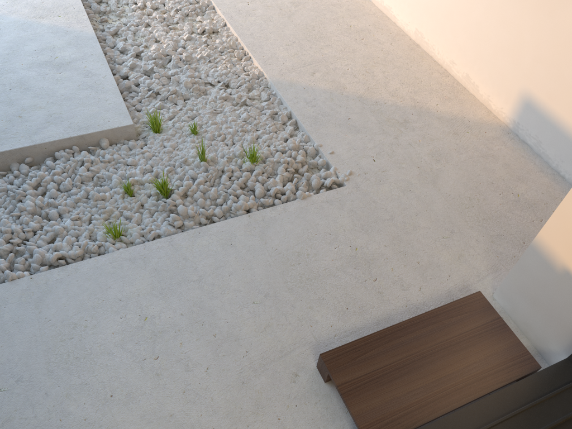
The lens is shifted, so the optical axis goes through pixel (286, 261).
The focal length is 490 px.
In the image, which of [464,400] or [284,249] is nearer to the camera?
[464,400]

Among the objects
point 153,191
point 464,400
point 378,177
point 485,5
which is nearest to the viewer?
point 464,400

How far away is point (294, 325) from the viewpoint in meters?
1.88

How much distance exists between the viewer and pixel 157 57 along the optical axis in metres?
2.91

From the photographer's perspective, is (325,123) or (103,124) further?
(325,123)

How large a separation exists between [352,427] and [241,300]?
2.07 feet

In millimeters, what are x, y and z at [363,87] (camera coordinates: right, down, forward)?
(449, -1005, 2864)

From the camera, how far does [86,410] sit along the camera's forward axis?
163 centimetres

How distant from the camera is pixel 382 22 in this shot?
335 centimetres

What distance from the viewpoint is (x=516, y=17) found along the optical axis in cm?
248

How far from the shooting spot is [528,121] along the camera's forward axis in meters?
2.60

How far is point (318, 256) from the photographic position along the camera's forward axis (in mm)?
2087

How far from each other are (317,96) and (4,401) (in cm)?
212

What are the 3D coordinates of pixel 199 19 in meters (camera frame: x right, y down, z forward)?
(-0.58, -1.61, 3.28)

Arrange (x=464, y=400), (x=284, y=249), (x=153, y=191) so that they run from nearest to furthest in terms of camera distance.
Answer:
1. (x=464, y=400)
2. (x=284, y=249)
3. (x=153, y=191)

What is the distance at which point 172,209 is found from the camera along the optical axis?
7.22 feet

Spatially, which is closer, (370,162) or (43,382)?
(43,382)

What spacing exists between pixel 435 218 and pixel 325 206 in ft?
1.68

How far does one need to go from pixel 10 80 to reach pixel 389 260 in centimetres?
215

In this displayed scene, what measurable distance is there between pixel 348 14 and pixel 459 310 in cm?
244

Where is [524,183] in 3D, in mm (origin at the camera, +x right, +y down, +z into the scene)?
(1192, -387, 2461)

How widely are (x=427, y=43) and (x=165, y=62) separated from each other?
164cm

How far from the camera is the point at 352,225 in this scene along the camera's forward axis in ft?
7.24
